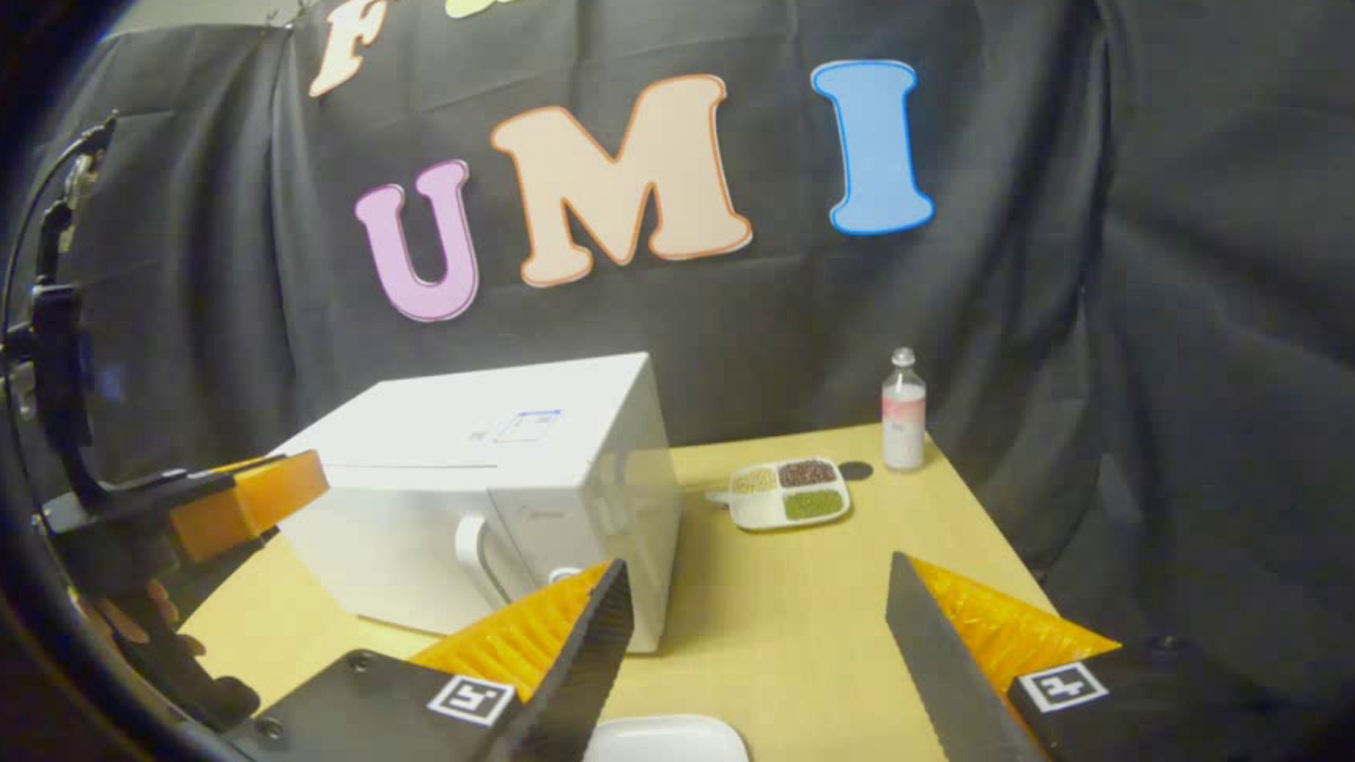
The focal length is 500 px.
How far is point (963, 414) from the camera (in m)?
0.813
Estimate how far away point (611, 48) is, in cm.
60.9
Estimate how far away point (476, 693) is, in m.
0.060
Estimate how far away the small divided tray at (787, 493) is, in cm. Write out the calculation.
True size ≈ 17.3 cm
Edge pixels: (717, 503), (845, 486)
Apparent size = √((845 - 717)² + (503 - 486)²) = 129 px
Depth = focal length · true size / apparent size = 500 · 17.3 / 129 = 67.1 cm
